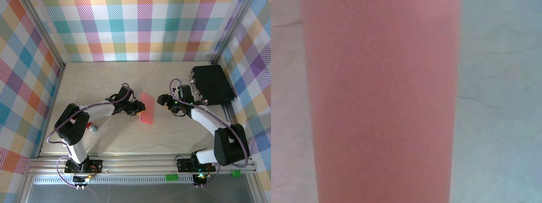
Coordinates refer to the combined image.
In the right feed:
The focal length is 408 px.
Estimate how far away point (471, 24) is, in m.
0.234
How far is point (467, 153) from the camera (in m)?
0.268
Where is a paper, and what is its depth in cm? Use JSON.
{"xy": [378, 67], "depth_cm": 5.1}
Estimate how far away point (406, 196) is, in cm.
5.7
